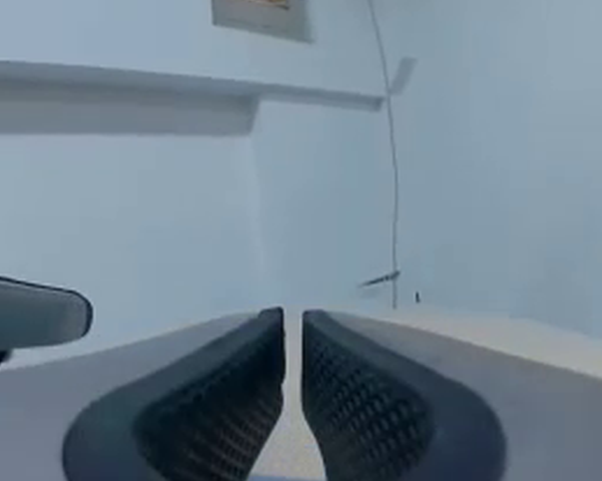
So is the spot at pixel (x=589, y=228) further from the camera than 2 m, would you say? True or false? false
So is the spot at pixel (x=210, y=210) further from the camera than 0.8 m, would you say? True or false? true
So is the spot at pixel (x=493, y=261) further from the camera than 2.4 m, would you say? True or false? false
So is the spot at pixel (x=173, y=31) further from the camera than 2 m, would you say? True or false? false
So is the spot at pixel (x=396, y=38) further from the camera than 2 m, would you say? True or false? false
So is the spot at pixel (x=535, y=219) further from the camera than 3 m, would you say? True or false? false
